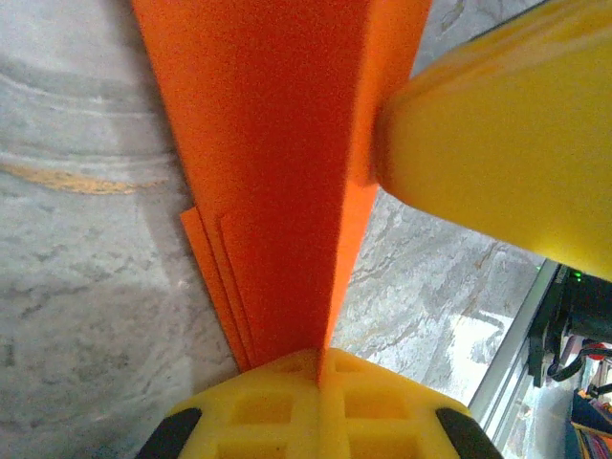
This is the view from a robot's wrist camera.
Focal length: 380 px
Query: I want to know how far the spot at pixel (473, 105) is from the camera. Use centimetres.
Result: Depth: 5.0 cm.
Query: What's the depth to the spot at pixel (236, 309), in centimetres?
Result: Its depth is about 7.5 cm.
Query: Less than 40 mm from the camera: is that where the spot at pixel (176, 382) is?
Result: No.
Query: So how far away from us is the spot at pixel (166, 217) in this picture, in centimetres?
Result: I'd say 6.4 cm.
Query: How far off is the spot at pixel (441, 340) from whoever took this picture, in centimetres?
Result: The depth is 16.6 cm.
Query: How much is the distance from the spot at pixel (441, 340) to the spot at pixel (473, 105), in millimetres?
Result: Straight line: 138 mm.
